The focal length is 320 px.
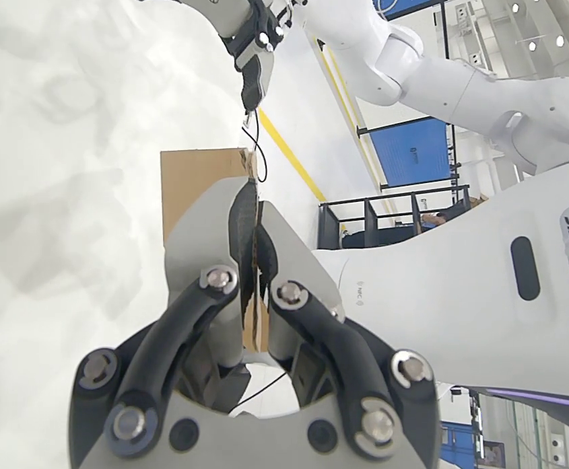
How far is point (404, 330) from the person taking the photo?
474 mm

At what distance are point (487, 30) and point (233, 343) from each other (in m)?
6.09

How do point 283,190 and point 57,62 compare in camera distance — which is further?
point 283,190

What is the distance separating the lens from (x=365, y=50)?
41.8cm

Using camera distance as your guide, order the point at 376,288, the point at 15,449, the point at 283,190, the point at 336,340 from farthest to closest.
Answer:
the point at 283,190 > the point at 376,288 > the point at 15,449 > the point at 336,340

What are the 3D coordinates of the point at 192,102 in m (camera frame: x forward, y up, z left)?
(0.489, 0.210, 0.146)

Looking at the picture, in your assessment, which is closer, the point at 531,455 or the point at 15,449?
the point at 15,449

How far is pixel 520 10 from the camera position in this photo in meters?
4.28

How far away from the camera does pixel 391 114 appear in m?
3.80

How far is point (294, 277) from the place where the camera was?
95 mm

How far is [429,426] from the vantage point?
2.63 inches

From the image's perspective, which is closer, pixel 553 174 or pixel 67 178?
pixel 67 178

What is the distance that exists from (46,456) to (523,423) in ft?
18.08

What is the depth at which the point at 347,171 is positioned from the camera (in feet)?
11.64

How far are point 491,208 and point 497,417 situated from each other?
16.737ft

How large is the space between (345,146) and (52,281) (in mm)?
3590

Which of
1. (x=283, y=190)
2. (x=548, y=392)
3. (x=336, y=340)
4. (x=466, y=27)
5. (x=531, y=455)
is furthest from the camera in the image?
(x=466, y=27)

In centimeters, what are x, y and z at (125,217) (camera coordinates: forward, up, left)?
(36.2, 2.0, 18.6)

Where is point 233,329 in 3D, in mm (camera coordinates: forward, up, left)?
(90, -26, 14)

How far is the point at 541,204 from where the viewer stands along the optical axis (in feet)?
1.19

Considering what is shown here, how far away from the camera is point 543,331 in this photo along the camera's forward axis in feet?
1.08

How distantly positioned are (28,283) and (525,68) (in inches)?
230.20

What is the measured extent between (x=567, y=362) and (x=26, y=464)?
19.10 inches
